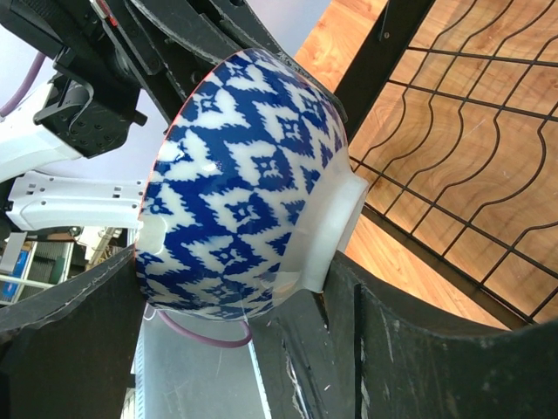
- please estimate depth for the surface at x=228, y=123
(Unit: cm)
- Approx. 10.6 centimetres.
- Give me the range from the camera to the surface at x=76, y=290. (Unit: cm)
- Approx. 9.2 centimetres.
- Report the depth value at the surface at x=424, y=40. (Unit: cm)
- Approx. 38.8 centimetres.
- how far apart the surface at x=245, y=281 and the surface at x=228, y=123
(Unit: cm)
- Approx. 4.8 centimetres.
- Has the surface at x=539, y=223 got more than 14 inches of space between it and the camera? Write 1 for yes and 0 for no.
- 0
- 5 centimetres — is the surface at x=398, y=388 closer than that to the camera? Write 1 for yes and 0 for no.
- 0
